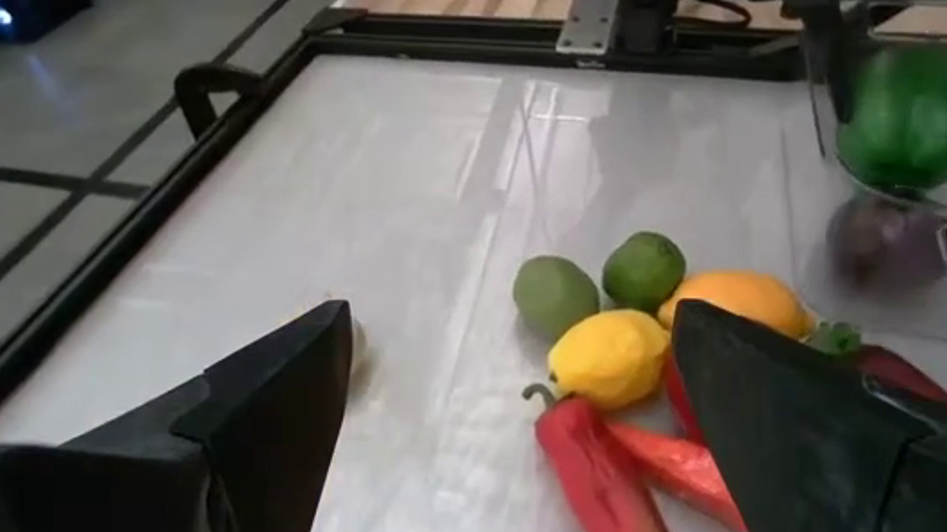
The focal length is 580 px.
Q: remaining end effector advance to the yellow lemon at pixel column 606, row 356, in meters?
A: Ignoring sideways offset, the yellow lemon at pixel column 606, row 356 is ahead of the fingertips along the gripper's axis by 0.163m.
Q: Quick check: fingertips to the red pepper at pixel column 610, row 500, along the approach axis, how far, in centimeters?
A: To be level with the red pepper at pixel column 610, row 500, the gripper must still advance 10.5cm.
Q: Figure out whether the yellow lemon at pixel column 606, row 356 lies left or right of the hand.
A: To grasp the yellow lemon at pixel column 606, row 356, the jaws have to slide right.
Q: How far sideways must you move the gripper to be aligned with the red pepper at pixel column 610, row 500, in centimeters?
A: The lateral move that lines the hand up with the red pepper at pixel column 610, row 500 is 5.7cm to the right.
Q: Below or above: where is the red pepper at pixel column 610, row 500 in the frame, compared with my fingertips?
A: In the frame, the red pepper at pixel column 610, row 500 is below the fingertips.
